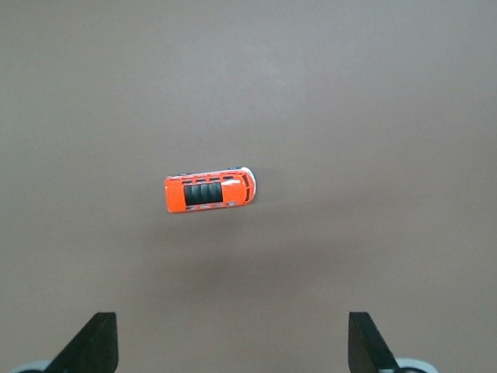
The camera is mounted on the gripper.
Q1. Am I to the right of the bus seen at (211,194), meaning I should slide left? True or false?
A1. true

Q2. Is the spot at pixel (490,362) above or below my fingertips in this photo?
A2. below

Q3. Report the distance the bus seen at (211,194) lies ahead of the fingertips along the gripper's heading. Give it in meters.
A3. 0.357 m

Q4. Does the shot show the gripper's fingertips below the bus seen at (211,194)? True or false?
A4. true

